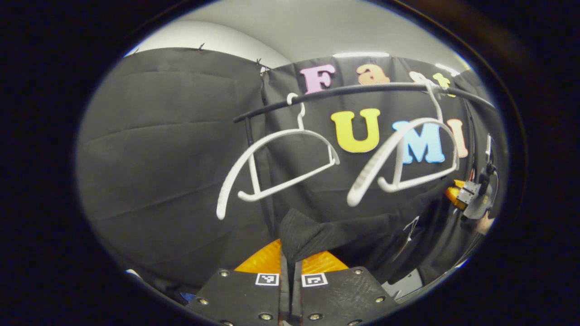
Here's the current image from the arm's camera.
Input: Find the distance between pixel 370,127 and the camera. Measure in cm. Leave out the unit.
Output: 80.6
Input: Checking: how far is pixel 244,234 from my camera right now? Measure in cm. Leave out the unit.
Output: 87.4
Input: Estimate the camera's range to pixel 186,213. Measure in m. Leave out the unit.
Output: 0.588
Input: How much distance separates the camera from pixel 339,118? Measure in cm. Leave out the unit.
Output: 91.0
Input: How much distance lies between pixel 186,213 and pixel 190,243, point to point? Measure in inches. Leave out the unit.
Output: 8.5
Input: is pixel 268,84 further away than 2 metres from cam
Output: no
